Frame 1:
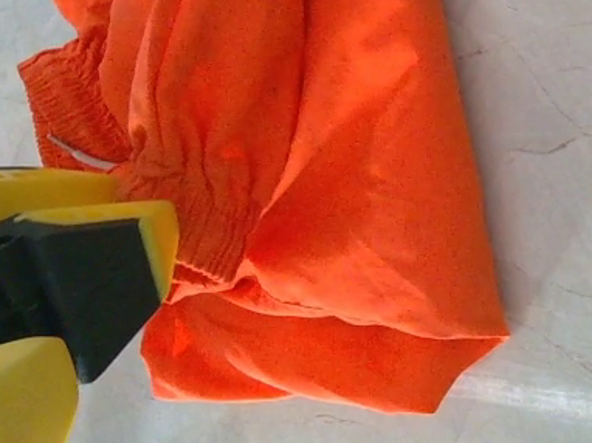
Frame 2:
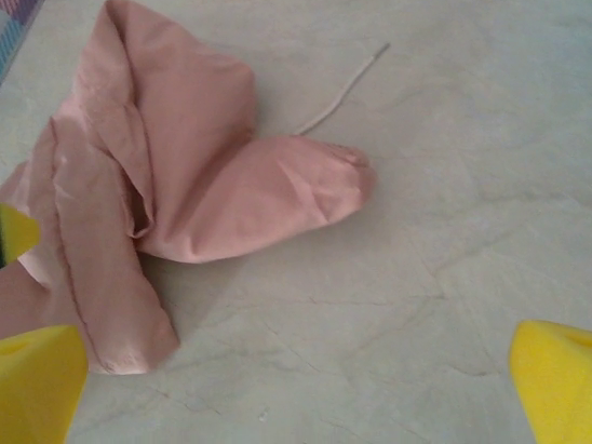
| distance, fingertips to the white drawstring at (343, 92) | 0.33 metres |
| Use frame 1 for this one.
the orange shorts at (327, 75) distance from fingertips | 0.19 metres |
